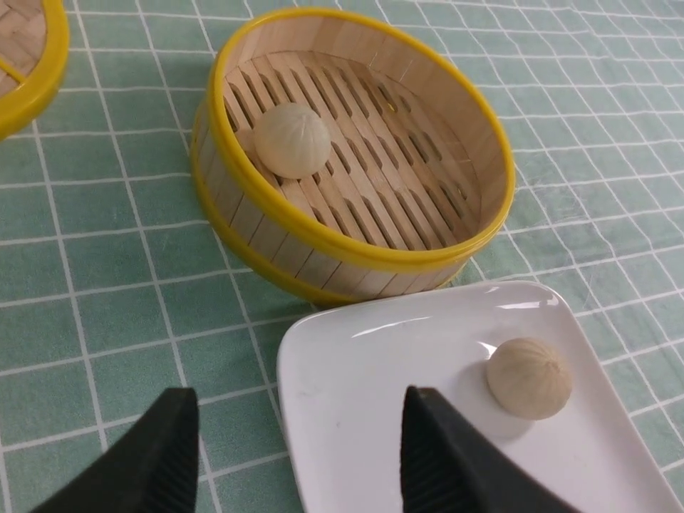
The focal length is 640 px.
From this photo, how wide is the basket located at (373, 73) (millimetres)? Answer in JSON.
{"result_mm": 206}
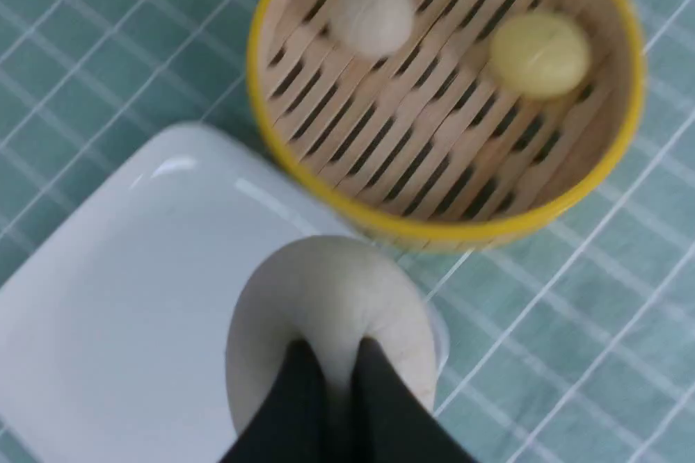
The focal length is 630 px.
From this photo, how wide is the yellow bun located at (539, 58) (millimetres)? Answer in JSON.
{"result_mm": 55}
